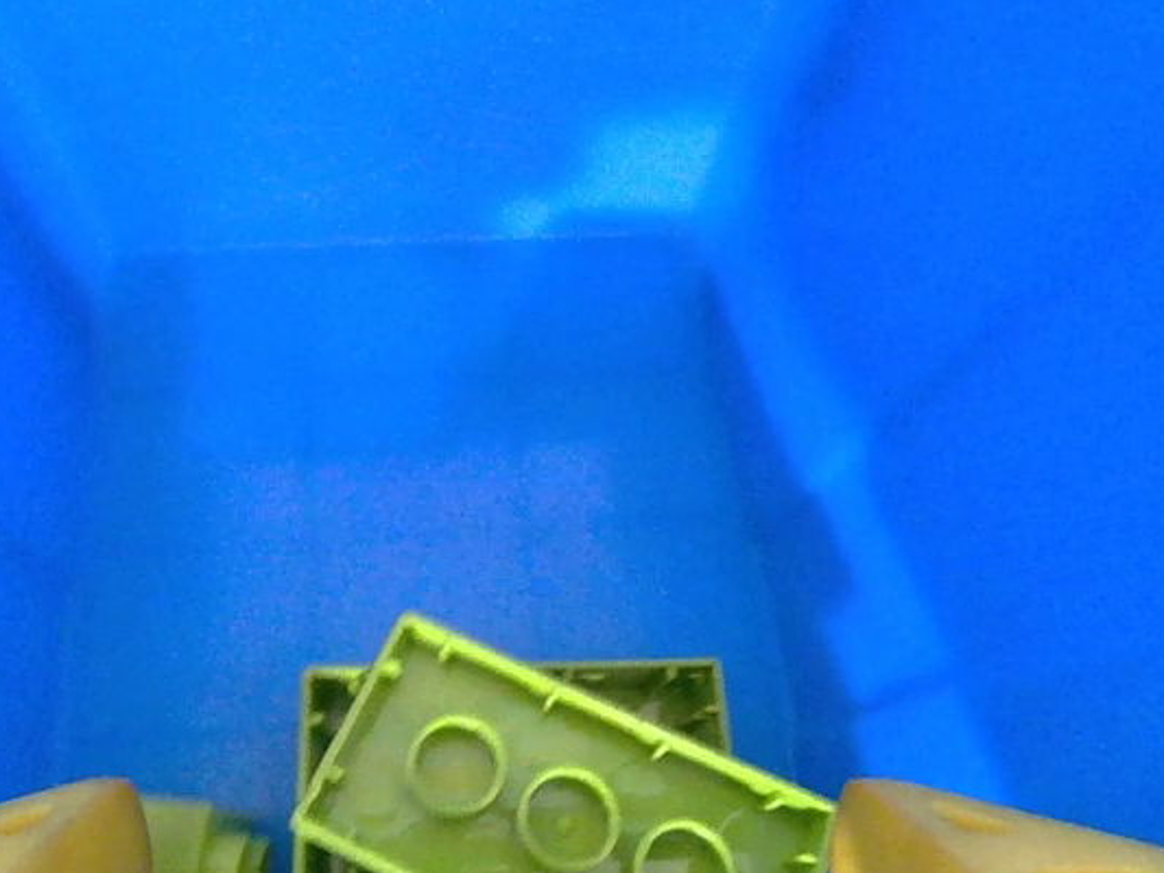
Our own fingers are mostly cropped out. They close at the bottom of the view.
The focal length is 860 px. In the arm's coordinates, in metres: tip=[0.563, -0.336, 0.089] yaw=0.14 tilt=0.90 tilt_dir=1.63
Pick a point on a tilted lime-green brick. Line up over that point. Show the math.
Tilted lime-green brick: pixel (562, 821)
Spot straight below the gripper: (474, 844)
Offset right in the image ~ 0.011 m
Offset up in the image ~ 0.002 m
Image right, in the arm's axes = (cos(yaw), sin(yaw)) = (cos(0.14), sin(0.14)) = (0.990, 0.140)
Image up, in the arm's axes = (-sin(yaw), cos(yaw)) = (-0.140, 0.990)
Move = offset right * image right + offset up * image up = 0.011 * (0.990, 0.140) + 0.002 * (-0.140, 0.990) = (0.011, 0.004) m
Target = tip + move = (0.563, -0.336) + (0.011, 0.004) = (0.574, -0.332) m
Length of the move = sqrt(0.011**2 + 0.004**2) = 0.012 m
Already lined up (within 0.02 m)? 0.012 < 0.02, so yes
